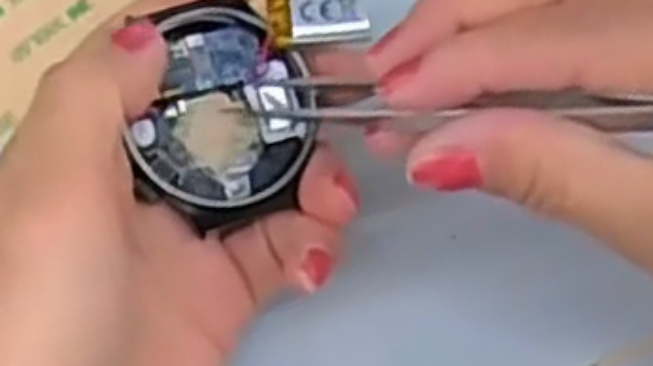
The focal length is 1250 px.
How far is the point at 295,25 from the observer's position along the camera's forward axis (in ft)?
0.915

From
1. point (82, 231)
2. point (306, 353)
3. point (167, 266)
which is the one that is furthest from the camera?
point (306, 353)

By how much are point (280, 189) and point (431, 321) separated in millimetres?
61

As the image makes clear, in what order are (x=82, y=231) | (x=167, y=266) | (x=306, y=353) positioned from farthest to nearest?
(x=306, y=353)
(x=167, y=266)
(x=82, y=231)

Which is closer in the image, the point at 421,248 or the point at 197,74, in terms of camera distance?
the point at 197,74

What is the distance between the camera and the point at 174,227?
0.276m

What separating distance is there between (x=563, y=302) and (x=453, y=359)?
3.1cm

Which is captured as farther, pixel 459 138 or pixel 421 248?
pixel 421 248

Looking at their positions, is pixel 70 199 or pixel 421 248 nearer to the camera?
pixel 70 199

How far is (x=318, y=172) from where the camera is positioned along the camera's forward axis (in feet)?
0.903

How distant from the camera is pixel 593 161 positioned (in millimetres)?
232

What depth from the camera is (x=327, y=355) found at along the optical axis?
312mm

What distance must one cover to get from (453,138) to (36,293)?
0.081 metres

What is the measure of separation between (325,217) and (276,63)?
3.8 centimetres

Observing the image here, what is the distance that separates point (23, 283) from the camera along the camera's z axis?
0.223 meters

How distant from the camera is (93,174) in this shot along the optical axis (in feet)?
0.759

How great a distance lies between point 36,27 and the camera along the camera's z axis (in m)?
0.330

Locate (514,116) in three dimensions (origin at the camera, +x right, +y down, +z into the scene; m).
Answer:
(0.035, -0.012, 0.235)

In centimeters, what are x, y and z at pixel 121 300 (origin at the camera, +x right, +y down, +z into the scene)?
(-3.9, 2.2, 23.5)

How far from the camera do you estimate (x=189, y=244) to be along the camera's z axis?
278 millimetres

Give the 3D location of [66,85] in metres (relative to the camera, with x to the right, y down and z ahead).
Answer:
(-0.050, -0.019, 0.240)
